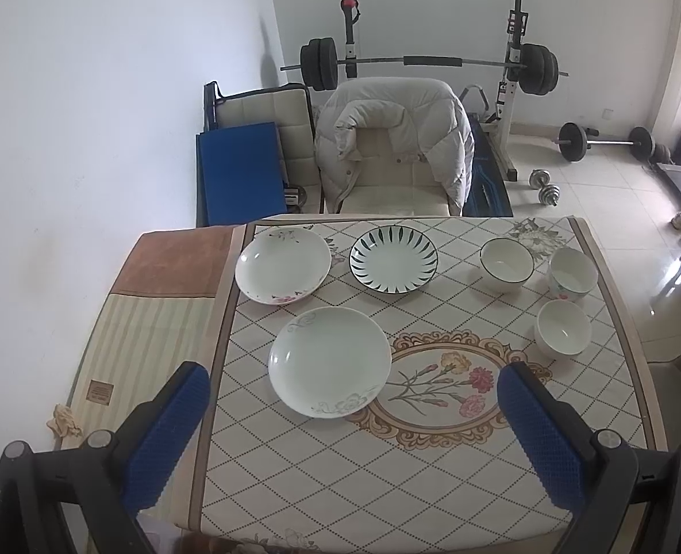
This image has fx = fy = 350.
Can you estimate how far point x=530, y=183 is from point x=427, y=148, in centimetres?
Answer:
110.0 centimetres.
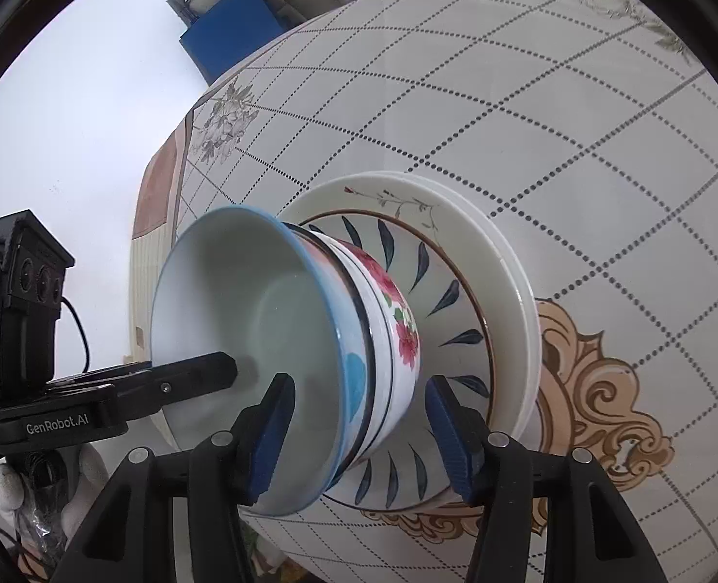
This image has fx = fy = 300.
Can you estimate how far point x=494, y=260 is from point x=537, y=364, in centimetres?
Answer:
4.9 centimetres.
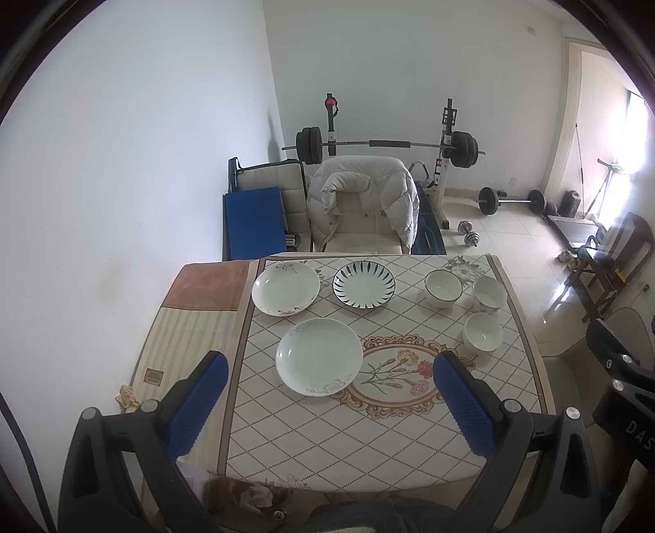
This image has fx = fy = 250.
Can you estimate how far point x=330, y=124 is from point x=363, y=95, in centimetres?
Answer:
47.2 centimetres.
